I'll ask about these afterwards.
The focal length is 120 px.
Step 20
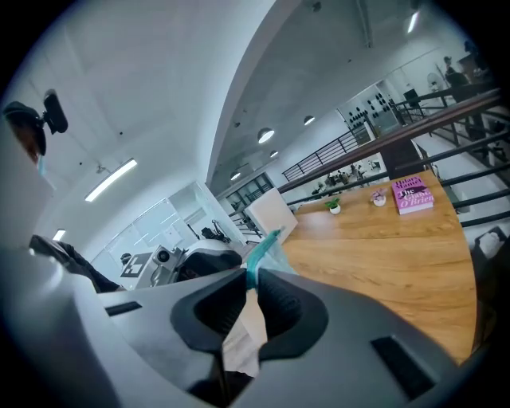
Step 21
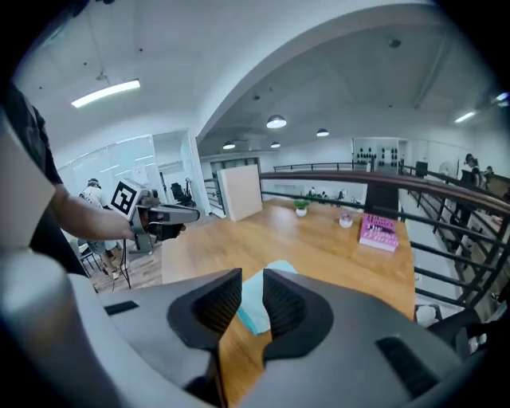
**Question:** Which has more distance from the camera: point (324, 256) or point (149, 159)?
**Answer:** point (149, 159)

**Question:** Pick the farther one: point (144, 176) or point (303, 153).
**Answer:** point (303, 153)

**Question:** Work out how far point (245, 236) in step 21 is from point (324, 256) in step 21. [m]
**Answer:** 0.36 meters

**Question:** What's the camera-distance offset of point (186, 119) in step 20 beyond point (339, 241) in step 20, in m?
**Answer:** 1.38 meters

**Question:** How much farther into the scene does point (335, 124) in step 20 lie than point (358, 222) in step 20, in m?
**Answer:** 3.59 meters

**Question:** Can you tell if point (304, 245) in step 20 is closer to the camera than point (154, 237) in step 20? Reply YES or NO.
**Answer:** YES

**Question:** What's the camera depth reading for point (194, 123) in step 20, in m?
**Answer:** 1.76 meters

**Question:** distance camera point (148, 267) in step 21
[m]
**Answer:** 1.53 meters

